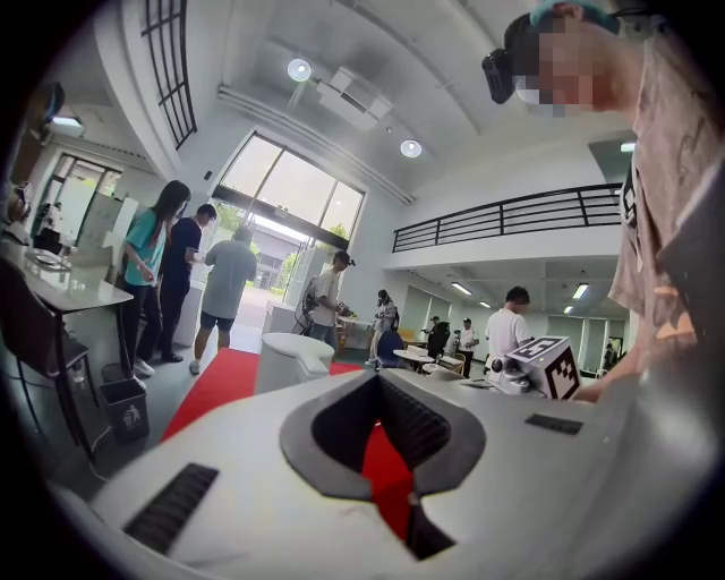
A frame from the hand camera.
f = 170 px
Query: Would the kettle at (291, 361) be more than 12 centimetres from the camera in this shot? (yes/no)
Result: Yes
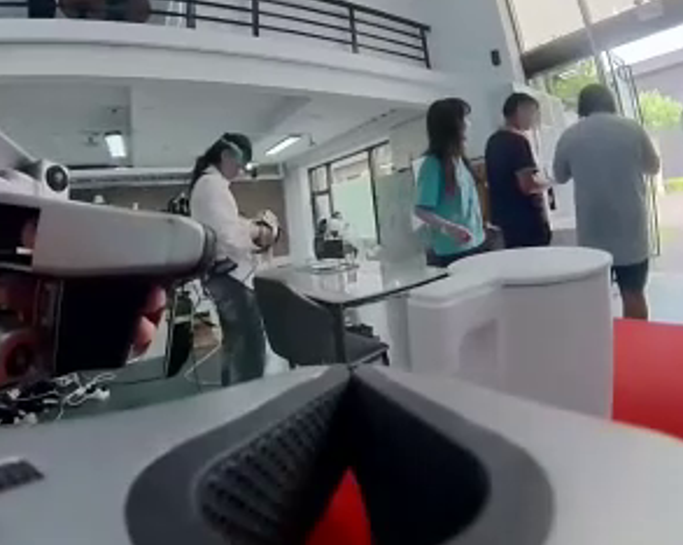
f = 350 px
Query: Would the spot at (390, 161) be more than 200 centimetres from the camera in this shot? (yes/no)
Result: Yes
